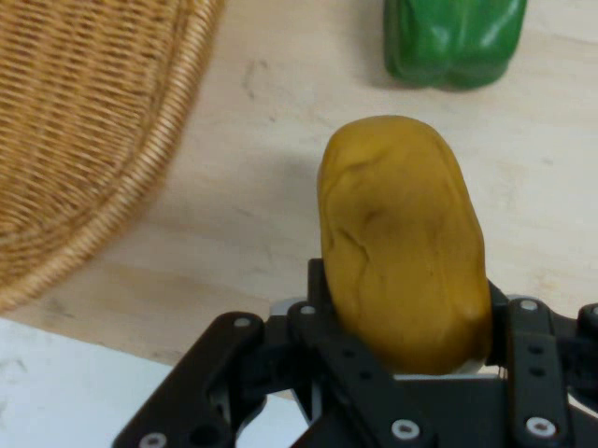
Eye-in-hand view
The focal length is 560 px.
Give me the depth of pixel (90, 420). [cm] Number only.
28.3

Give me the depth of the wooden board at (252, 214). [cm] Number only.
29.1

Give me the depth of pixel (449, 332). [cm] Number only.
14.7

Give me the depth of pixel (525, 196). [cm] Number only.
28.1

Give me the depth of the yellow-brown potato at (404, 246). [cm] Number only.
15.3

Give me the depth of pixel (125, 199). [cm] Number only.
27.9

